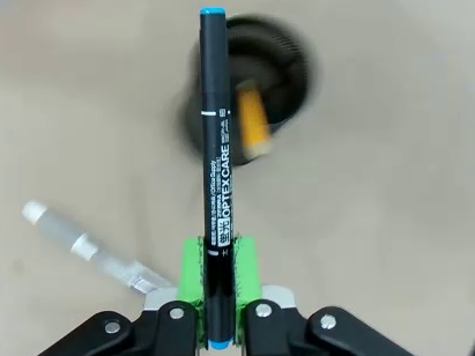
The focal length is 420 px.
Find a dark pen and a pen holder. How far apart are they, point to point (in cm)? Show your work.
Dark pen: pixel (215, 148), depth ≈ 13.5 cm
Pen holder: pixel (271, 78), depth ≈ 28.6 cm
Offset in the image plane ≈ 6.6 cm
Depth offset = 28.6 − 13.5 = 15.1 cm
Total distance = √(offset in the image plane² + depth offset²) = √(6.6² + 15.1²) = 16.5 cm
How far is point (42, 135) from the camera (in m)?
0.34
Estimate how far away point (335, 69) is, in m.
0.39
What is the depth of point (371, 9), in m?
0.42
